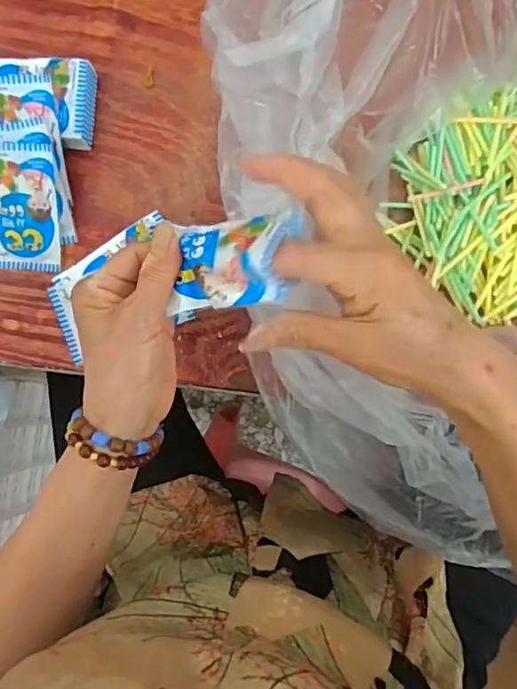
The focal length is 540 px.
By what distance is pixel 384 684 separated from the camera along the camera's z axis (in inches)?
13.21

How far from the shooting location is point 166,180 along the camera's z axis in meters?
0.455

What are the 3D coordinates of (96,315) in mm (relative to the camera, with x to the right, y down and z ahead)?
(-93, -17, 303)

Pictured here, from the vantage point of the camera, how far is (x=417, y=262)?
430 mm

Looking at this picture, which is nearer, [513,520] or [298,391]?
[513,520]

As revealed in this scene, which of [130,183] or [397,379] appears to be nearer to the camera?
[397,379]

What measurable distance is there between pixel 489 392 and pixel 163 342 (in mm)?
176

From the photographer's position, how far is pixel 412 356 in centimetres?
27.4

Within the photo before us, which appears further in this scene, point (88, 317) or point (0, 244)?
point (0, 244)

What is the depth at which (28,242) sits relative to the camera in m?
0.449

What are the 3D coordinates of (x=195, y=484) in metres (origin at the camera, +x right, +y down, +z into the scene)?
(-0.064, 0.141, 0.544)

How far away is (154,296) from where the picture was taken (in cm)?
30.3

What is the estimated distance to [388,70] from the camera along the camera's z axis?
0.389m

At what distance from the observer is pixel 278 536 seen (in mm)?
454

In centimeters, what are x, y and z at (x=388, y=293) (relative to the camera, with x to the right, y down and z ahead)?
(6.2, -2.5, 26.7)

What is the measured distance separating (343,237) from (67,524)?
22.5 cm

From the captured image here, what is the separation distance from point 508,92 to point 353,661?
42.2 centimetres

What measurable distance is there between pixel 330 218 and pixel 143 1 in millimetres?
337

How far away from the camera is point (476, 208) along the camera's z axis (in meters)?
0.419

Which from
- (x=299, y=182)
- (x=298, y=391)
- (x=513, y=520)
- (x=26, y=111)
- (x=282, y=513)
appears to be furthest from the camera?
(x=282, y=513)

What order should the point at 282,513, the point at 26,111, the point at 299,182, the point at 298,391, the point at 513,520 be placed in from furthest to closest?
the point at 282,513
the point at 26,111
the point at 298,391
the point at 513,520
the point at 299,182

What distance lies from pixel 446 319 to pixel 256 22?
0.714 ft

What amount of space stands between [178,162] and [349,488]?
29.9cm
